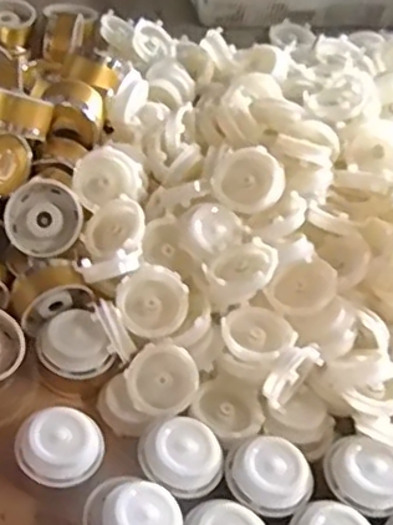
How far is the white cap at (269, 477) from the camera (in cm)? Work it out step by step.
Edge pixels: (225, 477), (313, 477)
Actual size ≈ 6.7 cm
Apparent size = 313 − 225 = 88 px
Focal length ≈ 730 px
Depth = focal length × actual size ÷ apparent size = 730 × 6.7 ÷ 88 = 55.6 cm
